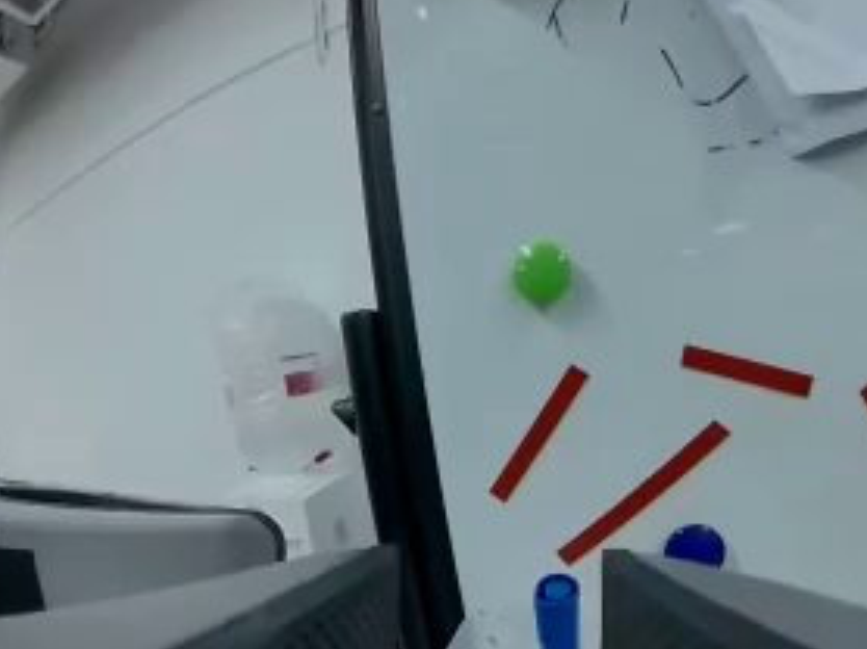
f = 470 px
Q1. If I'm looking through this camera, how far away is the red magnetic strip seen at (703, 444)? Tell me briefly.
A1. The red magnetic strip seen at (703, 444) appears at a camera distance of 0.209 m.

